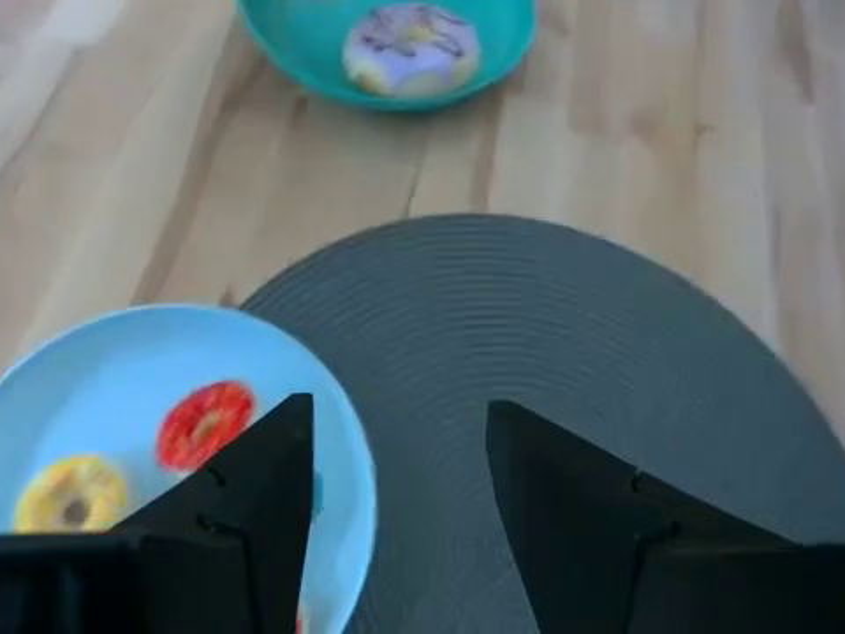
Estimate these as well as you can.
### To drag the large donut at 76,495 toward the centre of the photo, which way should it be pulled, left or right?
Right.

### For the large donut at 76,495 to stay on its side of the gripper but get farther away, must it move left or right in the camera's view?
Left.

